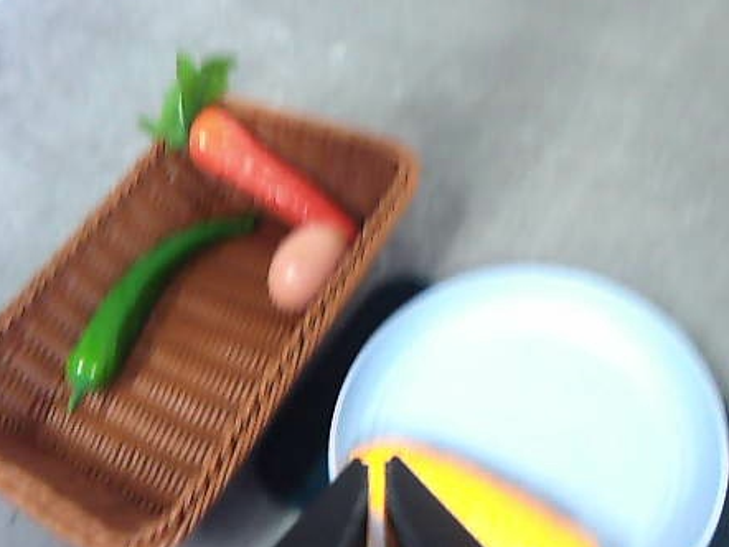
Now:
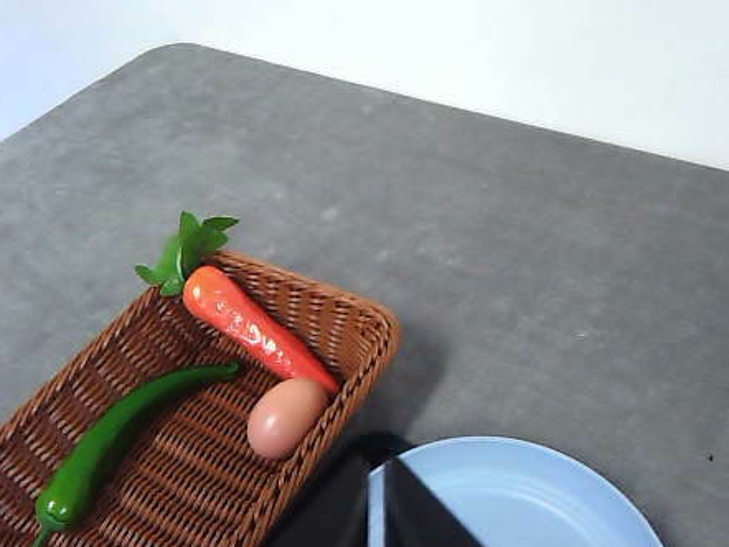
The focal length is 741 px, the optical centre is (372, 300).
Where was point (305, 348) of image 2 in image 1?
[321, 195]
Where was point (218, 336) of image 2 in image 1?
[230, 189]
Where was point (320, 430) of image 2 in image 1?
[342, 276]
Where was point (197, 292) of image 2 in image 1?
[203, 145]
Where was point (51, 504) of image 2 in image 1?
[80, 368]
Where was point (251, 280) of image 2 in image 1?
[260, 129]
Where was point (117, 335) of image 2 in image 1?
[127, 194]
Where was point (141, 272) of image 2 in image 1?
[143, 128]
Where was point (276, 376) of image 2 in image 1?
[293, 225]
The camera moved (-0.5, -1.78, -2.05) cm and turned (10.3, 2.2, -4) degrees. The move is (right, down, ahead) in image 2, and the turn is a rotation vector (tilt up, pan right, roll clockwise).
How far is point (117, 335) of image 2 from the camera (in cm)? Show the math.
Same point in image 1: (127, 194)
Lens distortion: small
Without the rotation = (127, 194) rotated by (-10.3, -2.2, 4) degrees = (101, 310)
Disparity in y = 310 - 335 = -25 px
Pixels from centre = 310 - 300 = 10 px
Depth = (focal length * move down - pixels from centre * move ahead) / disparity = (741 * (-1.78) - 10 * (-2.05)) / (-25) = (-1318.98 - (-20.5)) / (-25) = -1298.48 / (-25) = 51.9 cm
